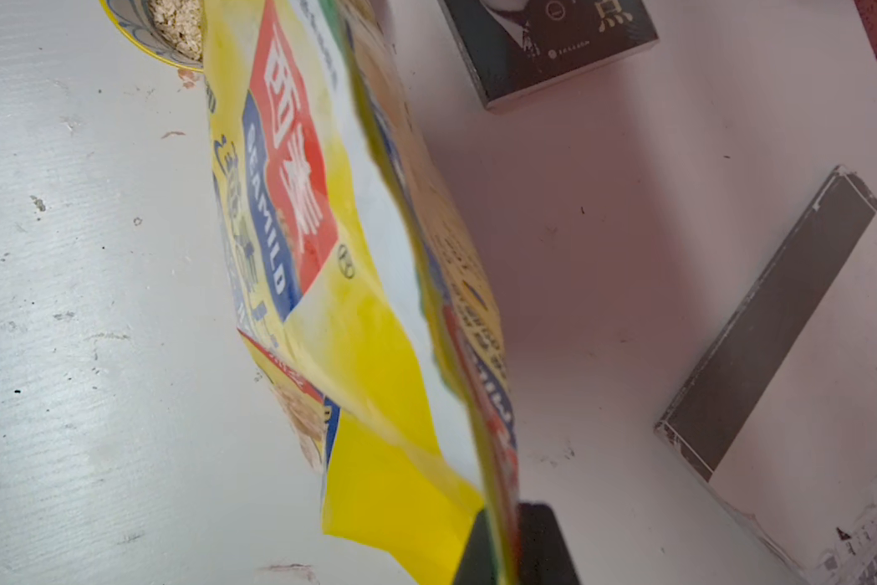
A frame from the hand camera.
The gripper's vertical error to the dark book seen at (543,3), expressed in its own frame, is 3.5cm up.
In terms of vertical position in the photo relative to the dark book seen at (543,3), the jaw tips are further down.
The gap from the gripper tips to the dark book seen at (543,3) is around 36.7cm.
